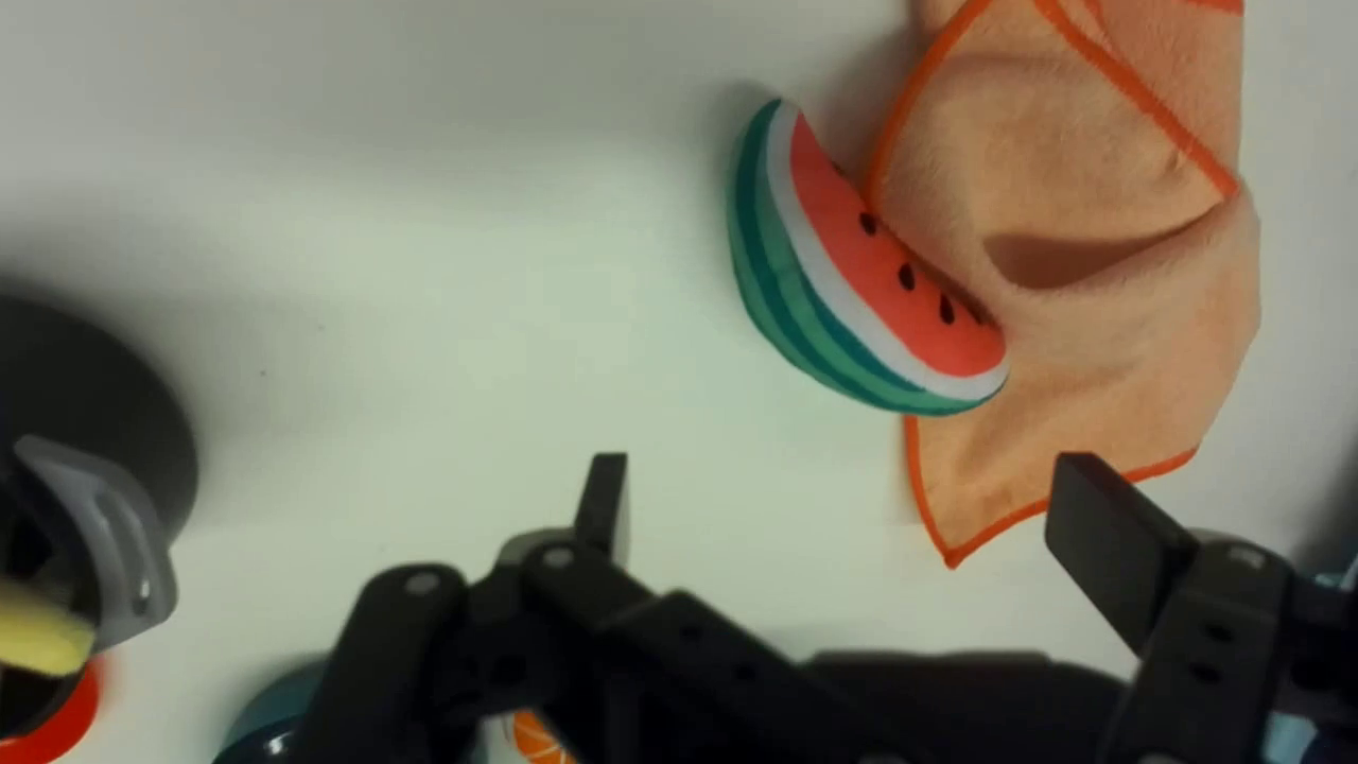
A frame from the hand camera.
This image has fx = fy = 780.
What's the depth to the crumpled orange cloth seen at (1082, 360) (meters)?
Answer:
0.285
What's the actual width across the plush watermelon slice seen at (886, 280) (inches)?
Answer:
2.1
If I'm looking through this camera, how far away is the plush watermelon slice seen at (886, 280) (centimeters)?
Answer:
23.8
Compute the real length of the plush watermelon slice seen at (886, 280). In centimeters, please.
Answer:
10.6
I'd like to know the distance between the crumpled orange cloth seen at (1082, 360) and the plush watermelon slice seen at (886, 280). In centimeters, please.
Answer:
9.9
